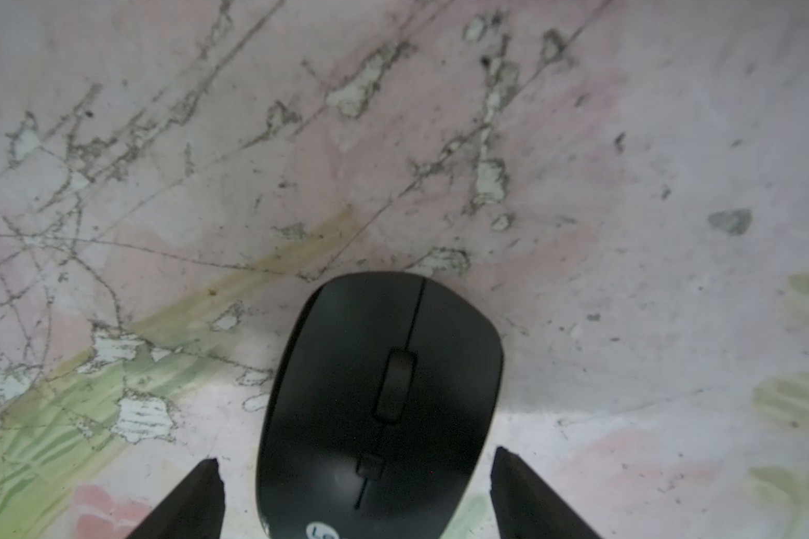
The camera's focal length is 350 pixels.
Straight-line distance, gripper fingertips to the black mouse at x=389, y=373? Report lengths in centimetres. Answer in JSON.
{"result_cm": 3.3}
